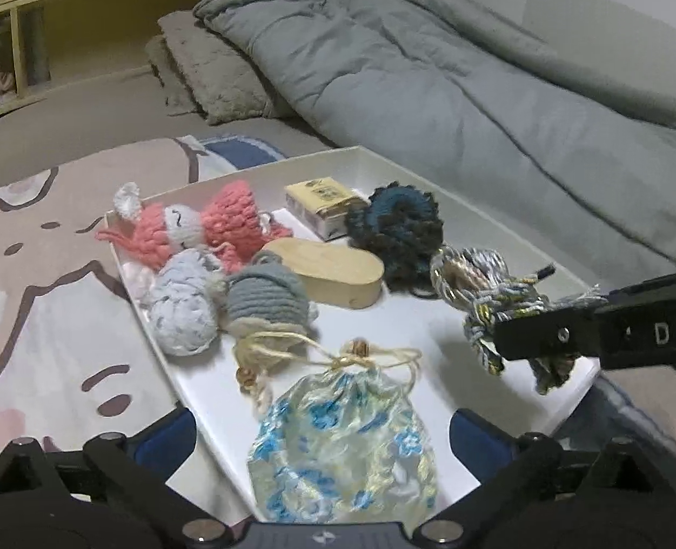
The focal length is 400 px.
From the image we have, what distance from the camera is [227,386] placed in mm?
219

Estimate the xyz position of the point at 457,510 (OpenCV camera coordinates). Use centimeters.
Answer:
(2.3, 4.3, 6.3)

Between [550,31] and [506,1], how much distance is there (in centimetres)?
14.9

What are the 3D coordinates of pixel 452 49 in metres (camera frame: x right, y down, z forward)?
(0.180, -0.358, 0.546)

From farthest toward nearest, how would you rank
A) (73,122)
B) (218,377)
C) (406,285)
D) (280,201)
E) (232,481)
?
(73,122), (280,201), (406,285), (218,377), (232,481)

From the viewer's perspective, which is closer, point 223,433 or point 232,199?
point 223,433

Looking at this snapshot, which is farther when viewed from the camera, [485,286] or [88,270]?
[88,270]

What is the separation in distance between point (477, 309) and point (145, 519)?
0.15 meters

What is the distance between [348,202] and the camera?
35.3 cm

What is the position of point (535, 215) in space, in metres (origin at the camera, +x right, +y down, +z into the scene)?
(0.206, -0.066, 0.383)

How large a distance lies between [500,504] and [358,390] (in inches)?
5.38

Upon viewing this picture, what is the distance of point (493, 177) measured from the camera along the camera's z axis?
410mm

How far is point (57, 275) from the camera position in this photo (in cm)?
27.4

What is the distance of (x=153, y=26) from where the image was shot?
0.96 metres

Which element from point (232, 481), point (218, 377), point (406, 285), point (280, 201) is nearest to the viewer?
point (232, 481)

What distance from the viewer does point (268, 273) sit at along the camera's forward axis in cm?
22.0

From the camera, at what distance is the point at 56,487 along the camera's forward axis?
6.0cm

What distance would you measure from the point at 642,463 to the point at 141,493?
0.371 feet

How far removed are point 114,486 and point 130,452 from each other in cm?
2.3

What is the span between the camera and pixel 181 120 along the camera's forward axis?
0.65 meters

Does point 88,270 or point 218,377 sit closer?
point 218,377

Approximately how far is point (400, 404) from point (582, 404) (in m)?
0.15

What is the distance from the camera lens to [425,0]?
0.66m
